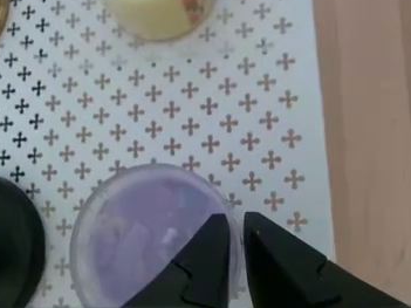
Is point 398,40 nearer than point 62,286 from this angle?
No

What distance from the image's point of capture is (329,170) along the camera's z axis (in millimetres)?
269

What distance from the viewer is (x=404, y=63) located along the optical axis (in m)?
0.275

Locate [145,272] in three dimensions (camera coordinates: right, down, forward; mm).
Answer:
(-17, 34, 107)

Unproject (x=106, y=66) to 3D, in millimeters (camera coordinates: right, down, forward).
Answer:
(-42, -37, 161)

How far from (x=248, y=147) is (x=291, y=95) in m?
0.025

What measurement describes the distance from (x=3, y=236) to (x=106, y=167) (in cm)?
4.7

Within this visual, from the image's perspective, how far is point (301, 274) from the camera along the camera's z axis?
0.225 ft

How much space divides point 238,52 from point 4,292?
129 millimetres

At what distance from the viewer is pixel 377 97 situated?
0.273 metres

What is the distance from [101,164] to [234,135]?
0.181 ft

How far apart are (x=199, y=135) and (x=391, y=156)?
17.5 centimetres

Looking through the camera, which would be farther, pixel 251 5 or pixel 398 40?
pixel 398 40

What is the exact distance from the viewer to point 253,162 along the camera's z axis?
14.3 cm

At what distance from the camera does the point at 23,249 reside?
0.143 metres

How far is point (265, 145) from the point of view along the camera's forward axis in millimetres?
143

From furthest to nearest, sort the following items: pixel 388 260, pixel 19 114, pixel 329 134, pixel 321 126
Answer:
pixel 329 134, pixel 388 260, pixel 19 114, pixel 321 126

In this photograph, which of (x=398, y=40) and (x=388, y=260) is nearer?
(x=388, y=260)

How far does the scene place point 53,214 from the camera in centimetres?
15.2

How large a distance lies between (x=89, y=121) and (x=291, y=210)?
88 millimetres

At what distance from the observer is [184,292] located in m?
0.062

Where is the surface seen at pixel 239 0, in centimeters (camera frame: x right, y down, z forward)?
(1.4, -6.3, 15.6)

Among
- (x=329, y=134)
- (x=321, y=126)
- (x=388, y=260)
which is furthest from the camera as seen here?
(x=329, y=134)
